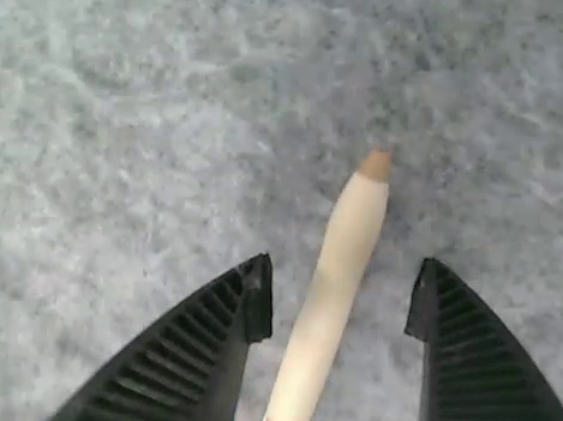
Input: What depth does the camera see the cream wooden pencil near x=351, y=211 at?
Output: Its depth is about 12.1cm.
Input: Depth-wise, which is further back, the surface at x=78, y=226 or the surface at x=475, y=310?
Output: The more distant is the surface at x=78, y=226.
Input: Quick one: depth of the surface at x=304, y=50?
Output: I'd estimate 11.7cm.
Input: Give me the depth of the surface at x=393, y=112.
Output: Somewhere near 11.7cm.
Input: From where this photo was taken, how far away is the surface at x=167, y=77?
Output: Its depth is about 12.5cm.
